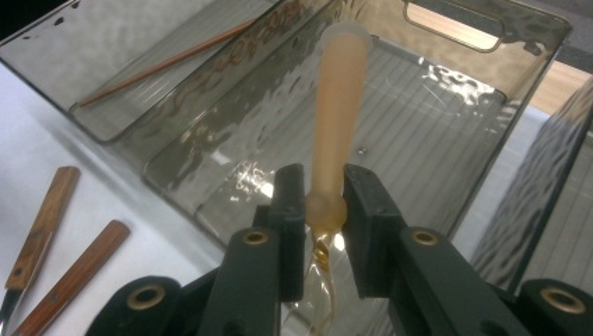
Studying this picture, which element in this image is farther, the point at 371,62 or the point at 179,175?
the point at 371,62

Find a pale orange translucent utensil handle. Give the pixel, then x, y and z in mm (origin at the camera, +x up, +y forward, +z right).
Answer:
[337, 111], at (17, 89, 12)

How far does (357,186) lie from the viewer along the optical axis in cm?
7.8

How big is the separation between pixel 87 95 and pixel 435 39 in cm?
34.0

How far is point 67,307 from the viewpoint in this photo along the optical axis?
21.2cm

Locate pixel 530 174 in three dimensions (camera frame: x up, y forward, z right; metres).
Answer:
(-0.004, 0.204, 0.158)

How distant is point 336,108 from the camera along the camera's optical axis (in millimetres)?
90

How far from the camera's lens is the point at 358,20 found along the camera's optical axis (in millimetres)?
295

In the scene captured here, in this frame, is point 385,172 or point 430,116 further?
point 430,116

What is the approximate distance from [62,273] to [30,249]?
29 millimetres

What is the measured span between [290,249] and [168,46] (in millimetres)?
330

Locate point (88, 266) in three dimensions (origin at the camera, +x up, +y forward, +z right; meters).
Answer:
(-0.070, 0.215, -0.147)

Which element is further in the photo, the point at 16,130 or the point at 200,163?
the point at 16,130

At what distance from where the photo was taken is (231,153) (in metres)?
0.24

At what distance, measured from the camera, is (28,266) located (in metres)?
0.22

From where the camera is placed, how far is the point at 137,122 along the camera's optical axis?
188mm

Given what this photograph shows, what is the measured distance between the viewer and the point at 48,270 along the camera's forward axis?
0.736ft

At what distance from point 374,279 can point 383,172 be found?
182mm
